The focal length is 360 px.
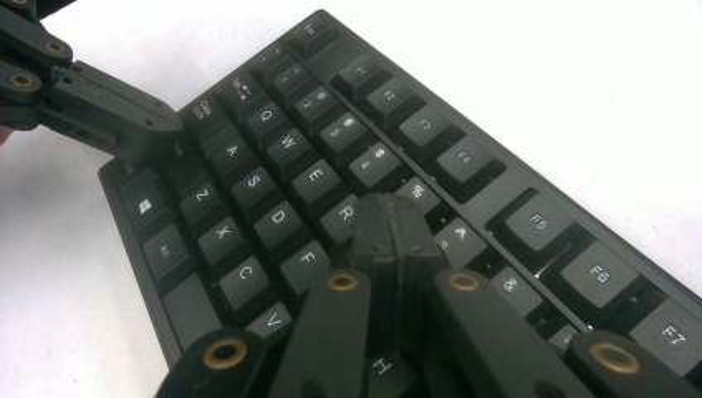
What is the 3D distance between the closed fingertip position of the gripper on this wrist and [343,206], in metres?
0.013

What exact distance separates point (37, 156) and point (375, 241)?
0.212 m

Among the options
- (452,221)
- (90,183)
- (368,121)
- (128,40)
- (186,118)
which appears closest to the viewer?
(452,221)

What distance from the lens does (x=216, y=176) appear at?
141 millimetres

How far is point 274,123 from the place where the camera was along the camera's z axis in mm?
140

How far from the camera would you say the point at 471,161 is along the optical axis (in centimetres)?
11.3

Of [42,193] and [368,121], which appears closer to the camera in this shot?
[368,121]

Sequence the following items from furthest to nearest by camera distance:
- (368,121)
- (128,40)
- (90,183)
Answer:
1. (128,40)
2. (90,183)
3. (368,121)

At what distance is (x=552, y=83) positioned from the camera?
147mm

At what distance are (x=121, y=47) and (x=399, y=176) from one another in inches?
8.23

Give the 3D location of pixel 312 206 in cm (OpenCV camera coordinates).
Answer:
(-1.3, 0.2, 12.1)

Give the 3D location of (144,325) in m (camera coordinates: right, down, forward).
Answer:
(-0.078, 0.048, 0.136)

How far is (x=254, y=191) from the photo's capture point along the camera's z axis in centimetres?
12.9

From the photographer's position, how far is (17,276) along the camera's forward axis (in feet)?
0.525

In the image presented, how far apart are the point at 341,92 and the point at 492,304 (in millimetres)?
106

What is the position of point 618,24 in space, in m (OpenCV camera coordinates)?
(0.115, -0.075, 0.153)

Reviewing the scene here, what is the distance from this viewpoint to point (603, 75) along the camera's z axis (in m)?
0.143

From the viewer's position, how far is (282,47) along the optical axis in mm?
161

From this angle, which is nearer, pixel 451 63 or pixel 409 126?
pixel 409 126

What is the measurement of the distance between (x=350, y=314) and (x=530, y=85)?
0.135 meters

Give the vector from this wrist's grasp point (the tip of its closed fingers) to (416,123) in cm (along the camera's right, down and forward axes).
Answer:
(1.4, -3.2, 1.1)

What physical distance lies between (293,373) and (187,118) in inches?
5.44

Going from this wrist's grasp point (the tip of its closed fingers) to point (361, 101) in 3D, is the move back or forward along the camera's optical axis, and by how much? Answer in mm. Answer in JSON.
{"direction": "forward", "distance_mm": 24}

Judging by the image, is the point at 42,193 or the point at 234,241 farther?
the point at 42,193

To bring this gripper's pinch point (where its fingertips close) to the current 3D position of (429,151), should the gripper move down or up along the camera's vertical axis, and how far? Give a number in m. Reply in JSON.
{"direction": "up", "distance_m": 0.022}

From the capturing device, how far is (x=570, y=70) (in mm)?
148

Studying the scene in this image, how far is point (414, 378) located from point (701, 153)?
0.412 ft
